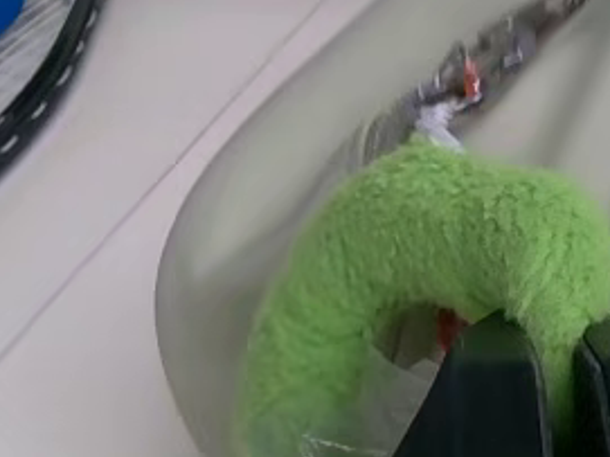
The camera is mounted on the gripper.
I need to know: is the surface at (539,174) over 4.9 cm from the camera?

yes

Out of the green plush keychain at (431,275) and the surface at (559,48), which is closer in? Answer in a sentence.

For the green plush keychain at (431,275) versus the surface at (559,48), closer to the camera is the green plush keychain at (431,275).

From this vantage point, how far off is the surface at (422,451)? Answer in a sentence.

Looking through the camera, the surface at (422,451) is about 7.0 cm away.

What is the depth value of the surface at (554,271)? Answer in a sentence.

The surface at (554,271) has a depth from the camera of 8.5 cm.

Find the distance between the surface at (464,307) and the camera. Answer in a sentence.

The surface at (464,307) lies at roughly 9.3 cm from the camera.

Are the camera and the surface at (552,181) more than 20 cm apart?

no

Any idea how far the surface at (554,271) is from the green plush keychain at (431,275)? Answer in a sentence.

The straight-line distance between the surface at (554,271) and the green plush keychain at (431,275) is 1.6 cm.

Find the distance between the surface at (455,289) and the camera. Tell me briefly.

The surface at (455,289) is at a depth of 9.4 cm.

